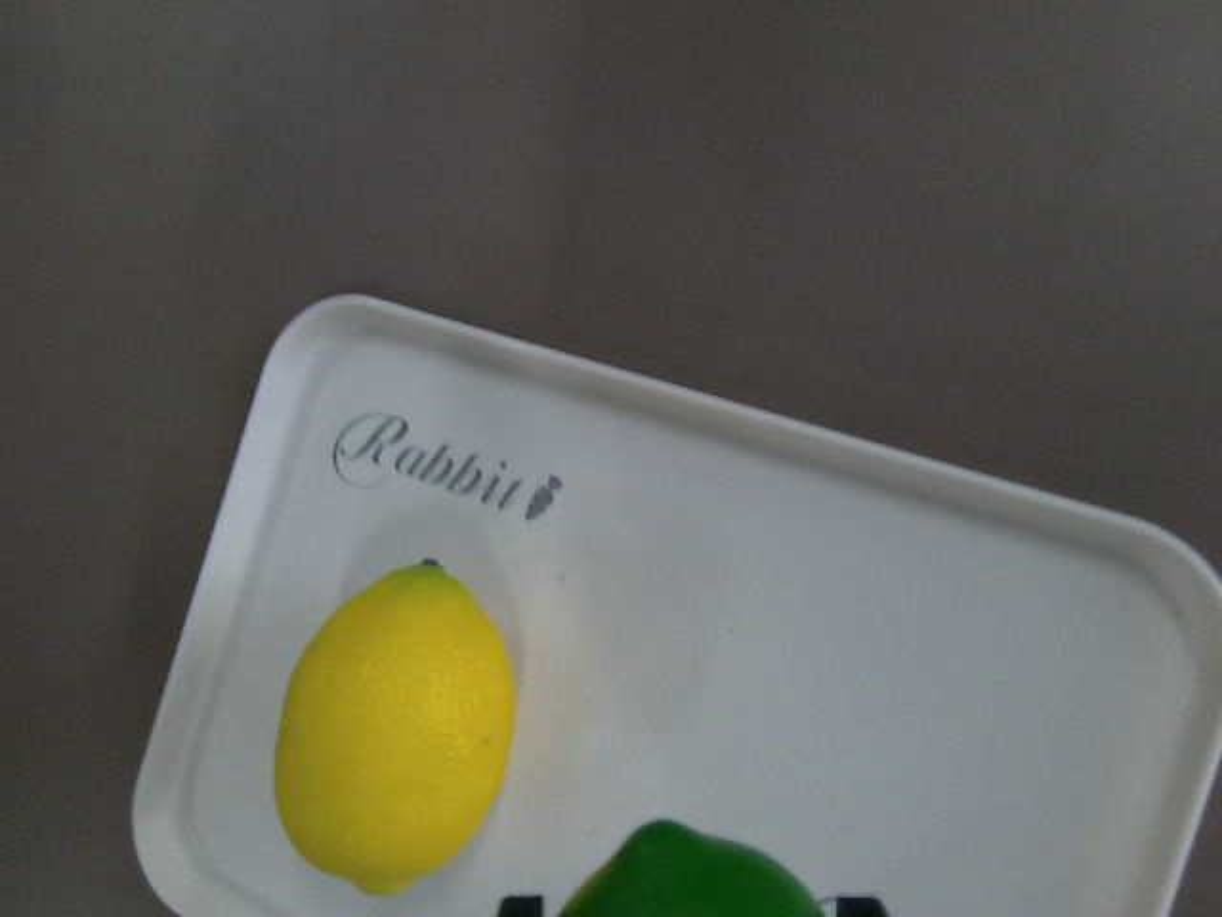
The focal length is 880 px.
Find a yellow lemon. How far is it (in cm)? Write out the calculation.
Position in the image: (396, 717)
Edge pixels: (293, 673), (503, 778)
Size in pixels = √((503 − 293)² + (778 − 673)²) = 235 px
Real size ≈ 6.8 cm
Distance = focal length × real size / size in pixels = 880 × 6.8 / 235 = 25.5 cm
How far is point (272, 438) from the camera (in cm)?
31.7
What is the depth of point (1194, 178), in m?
0.24
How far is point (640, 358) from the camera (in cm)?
28.2
